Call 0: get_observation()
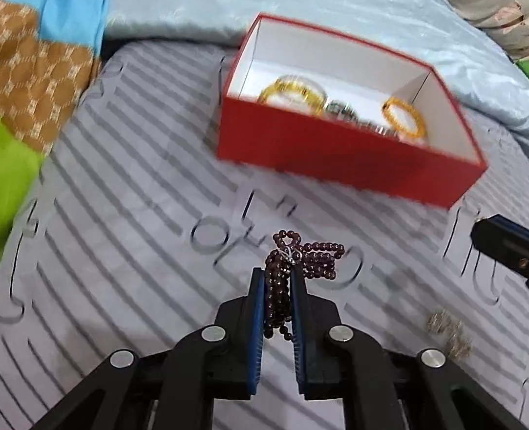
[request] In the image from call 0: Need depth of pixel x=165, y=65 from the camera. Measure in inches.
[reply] About 11.7 inches.
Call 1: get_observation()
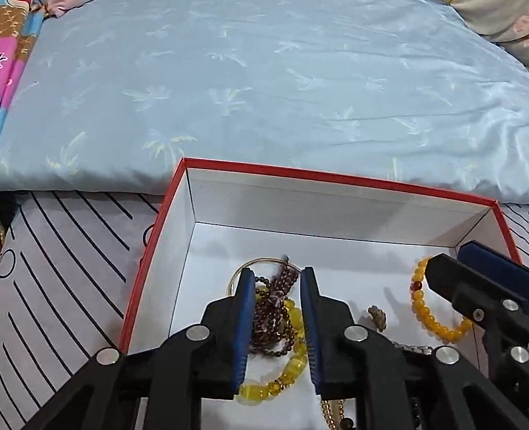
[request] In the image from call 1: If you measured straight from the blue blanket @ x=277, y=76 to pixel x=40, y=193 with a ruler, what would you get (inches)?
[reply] About 10.4 inches.
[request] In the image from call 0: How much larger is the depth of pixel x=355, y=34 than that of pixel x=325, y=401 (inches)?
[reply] About 8.5 inches.
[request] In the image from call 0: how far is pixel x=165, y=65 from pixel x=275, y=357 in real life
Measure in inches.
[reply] About 12.2 inches.
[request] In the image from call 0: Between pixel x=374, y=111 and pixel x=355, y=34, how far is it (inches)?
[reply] About 6.0 inches.
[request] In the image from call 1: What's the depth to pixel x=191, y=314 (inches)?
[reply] About 7.1 inches.
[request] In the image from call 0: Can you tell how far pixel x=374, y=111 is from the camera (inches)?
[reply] About 12.6 inches.
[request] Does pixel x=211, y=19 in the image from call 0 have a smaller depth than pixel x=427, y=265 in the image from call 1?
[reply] No.
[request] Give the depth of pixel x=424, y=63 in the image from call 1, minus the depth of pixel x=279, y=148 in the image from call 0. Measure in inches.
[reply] 6.7 inches.
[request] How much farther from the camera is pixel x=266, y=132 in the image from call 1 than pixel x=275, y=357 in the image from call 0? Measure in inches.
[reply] 2.7 inches.
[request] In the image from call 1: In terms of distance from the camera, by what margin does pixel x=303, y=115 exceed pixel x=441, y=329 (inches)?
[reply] About 3.1 inches.
